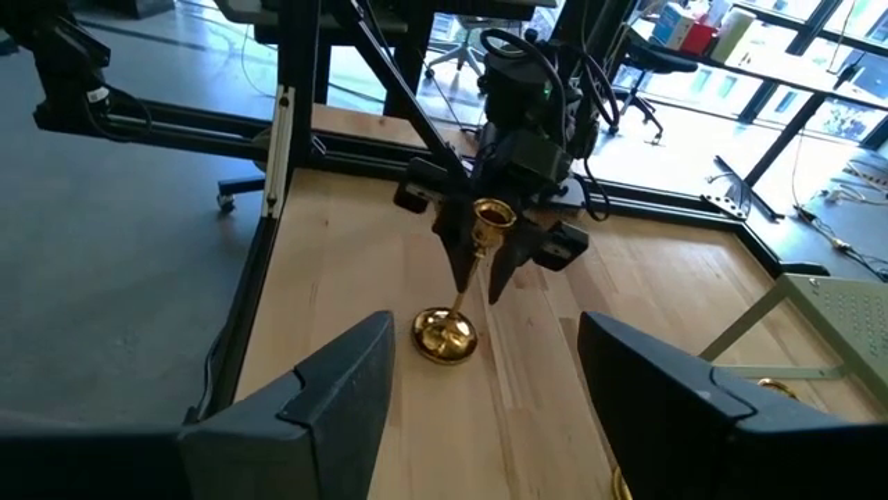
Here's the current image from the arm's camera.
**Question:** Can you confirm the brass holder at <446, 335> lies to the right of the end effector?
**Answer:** no

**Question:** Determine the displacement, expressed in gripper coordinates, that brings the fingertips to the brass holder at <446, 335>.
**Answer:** left by 0.7 inches, down by 6.9 inches, forward by 11.1 inches

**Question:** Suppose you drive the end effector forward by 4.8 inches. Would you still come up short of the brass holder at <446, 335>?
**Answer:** yes

